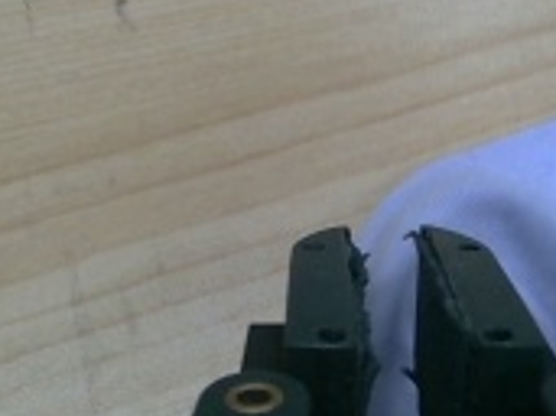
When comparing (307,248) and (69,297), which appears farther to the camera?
(69,297)

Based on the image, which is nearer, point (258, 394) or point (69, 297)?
point (258, 394)

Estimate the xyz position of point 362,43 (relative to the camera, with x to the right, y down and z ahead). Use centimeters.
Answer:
(2.0, -3.7, 16.3)

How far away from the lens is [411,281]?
0.113 metres

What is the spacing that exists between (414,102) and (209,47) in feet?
0.158

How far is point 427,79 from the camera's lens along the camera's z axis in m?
0.157

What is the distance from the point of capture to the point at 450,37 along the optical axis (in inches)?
6.45

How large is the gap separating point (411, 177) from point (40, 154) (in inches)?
3.03

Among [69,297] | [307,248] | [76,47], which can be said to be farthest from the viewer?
[76,47]

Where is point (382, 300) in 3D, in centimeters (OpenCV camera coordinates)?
(1.7, 1.5, 11.2)

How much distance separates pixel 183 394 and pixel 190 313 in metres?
0.015

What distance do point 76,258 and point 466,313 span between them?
0.276 ft

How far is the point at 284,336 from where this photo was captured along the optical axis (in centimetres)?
7.8

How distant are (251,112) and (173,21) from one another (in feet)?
0.106

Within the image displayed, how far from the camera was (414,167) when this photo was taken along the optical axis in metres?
0.146

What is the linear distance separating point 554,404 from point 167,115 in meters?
0.108

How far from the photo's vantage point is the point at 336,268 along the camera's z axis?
9.2 centimetres

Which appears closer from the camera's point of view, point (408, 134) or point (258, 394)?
point (258, 394)

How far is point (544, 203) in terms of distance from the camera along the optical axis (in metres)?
0.134

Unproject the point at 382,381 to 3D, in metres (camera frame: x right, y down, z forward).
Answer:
(0.015, 0.025, 0.101)

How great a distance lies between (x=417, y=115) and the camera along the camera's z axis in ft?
0.501

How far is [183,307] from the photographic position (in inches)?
5.19

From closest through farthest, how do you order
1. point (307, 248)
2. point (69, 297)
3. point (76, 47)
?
point (307, 248)
point (69, 297)
point (76, 47)
